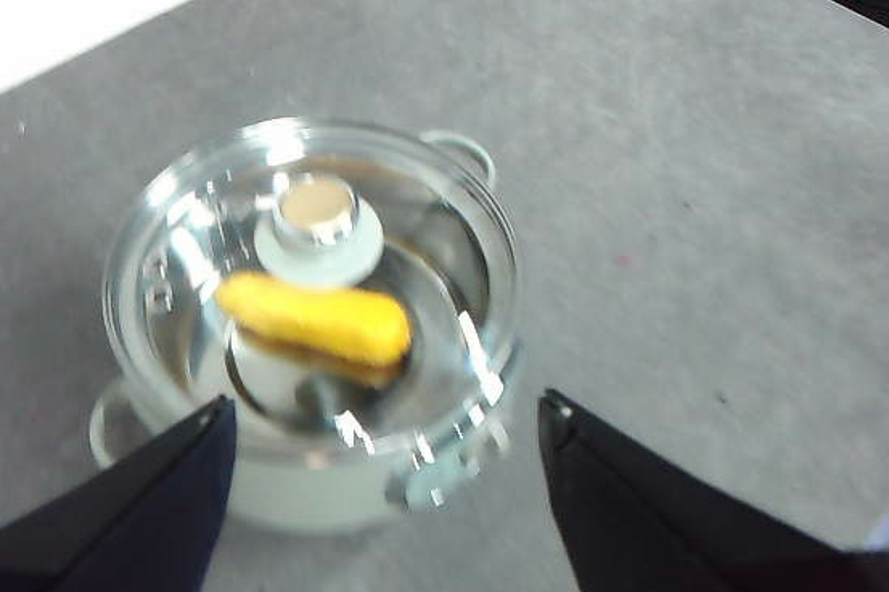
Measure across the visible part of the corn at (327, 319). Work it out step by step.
Actual size ≈ 13.4 cm
Edge pixels: (215, 297), (410, 336)
Apparent size = √((410 - 215)² + (336 - 297)²) = 199 px
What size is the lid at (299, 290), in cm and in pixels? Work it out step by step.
Actual size ≈ 23.6 cm
Edge pixels: (104, 275), (514, 308)
Apparent size = √((514 - 104)² + (308 - 275)²) = 411 px
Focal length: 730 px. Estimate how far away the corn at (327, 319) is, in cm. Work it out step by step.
Distance from the camera = focal length × actual size / apparent size = 730 × 13.4 / 199 = 49.2 cm
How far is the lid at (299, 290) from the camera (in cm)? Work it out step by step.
Distance from the camera = focal length × actual size / apparent size = 730 × 23.6 / 411 = 41.9 cm
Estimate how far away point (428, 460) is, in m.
0.396
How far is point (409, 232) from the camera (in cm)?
51.0
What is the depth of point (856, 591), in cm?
5.8
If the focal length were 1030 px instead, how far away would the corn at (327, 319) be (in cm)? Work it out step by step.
Distance from the camera = focal length × actual size / apparent size = 1030 × 13.4 / 199 = 69.4 cm
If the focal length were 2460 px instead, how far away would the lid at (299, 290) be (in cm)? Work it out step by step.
Distance from the camera = focal length × actual size / apparent size = 2460 × 23.6 / 411 = 141.3 cm
